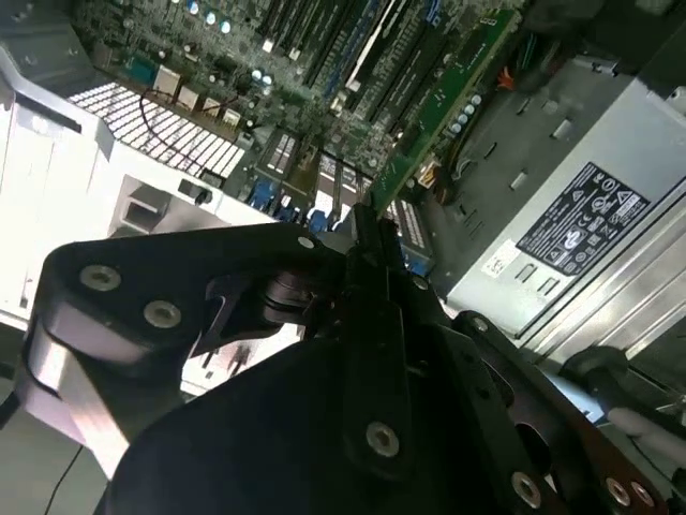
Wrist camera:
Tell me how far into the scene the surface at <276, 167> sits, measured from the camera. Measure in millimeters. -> Seen from the camera, the surface at <276, 167> lies at a depth of 301 millimeters.
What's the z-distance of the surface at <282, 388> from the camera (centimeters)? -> The estimated depth of the surface at <282, 388> from the camera is 7.3 centimeters.
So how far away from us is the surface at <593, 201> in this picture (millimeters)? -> From the viewpoint of this photo, the surface at <593, 201> is 249 millimeters away.
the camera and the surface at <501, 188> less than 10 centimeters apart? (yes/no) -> No
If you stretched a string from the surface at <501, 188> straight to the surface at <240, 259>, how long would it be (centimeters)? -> A straight line from the surface at <501, 188> to the surface at <240, 259> would be 23.6 centimeters long.
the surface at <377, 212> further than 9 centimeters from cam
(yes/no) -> Yes
